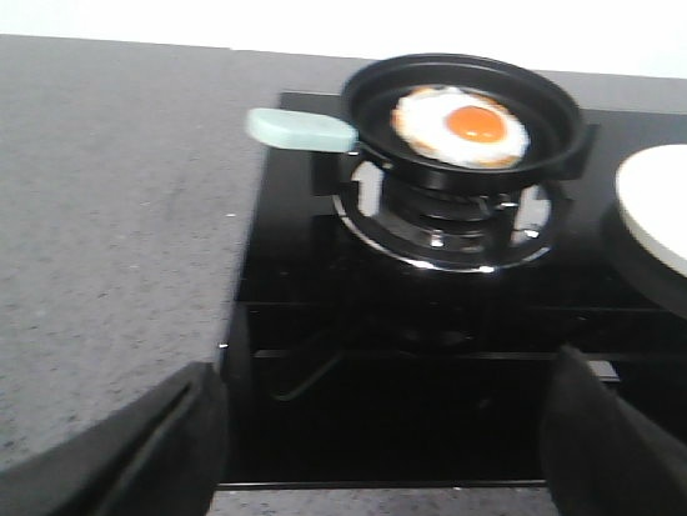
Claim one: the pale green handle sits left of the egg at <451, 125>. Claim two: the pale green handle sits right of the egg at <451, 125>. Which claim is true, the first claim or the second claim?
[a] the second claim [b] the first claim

b

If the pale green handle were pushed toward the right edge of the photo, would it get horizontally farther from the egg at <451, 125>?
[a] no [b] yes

a

